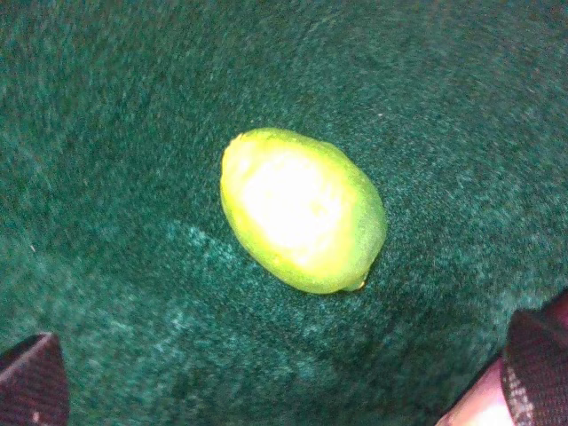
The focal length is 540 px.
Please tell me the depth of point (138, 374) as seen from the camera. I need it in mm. 274
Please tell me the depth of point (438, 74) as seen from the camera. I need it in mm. 278
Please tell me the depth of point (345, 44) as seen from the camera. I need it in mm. 266
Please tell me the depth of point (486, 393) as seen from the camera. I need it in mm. 295
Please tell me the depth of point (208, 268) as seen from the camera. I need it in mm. 272
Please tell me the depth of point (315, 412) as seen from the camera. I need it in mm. 297
